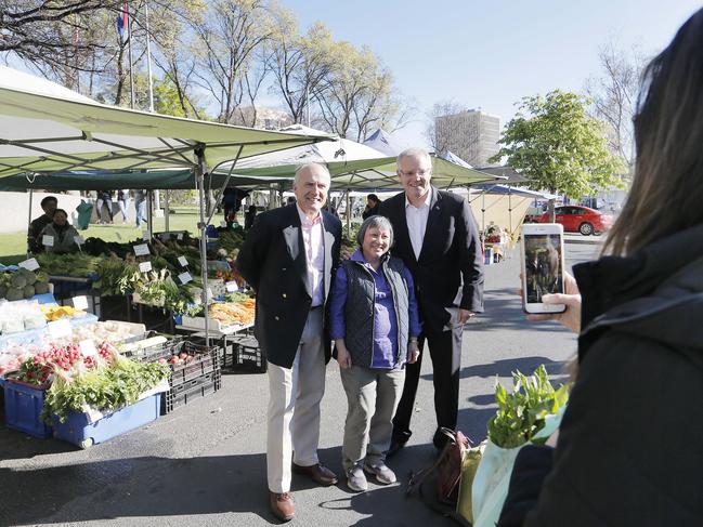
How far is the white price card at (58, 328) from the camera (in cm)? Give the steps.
Opposite edges: (47, 328), (72, 328)
Actual size ≈ 23.4 cm
Size in pixels = 72 - 47 = 25 px
Focal length ≈ 510 px
Depth = focal length * actual size / size in pixels = 510 * 23.4 / 25 = 477.4 cm
